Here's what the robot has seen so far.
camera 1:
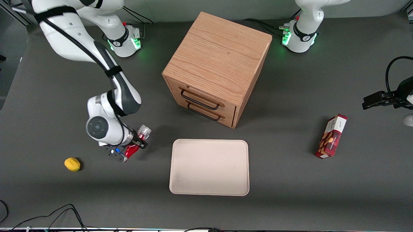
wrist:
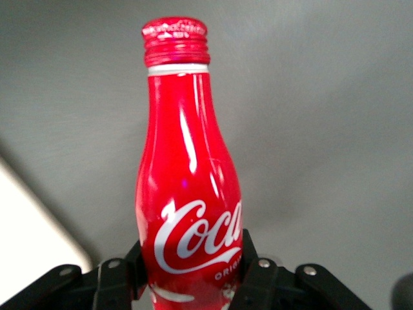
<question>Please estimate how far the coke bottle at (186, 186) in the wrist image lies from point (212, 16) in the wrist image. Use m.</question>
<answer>0.185</answer>
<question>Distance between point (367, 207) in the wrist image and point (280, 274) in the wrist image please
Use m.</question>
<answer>0.236</answer>
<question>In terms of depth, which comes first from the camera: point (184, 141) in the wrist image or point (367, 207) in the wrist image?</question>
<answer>point (184, 141) in the wrist image</answer>
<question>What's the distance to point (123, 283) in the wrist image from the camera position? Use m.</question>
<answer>0.090</answer>
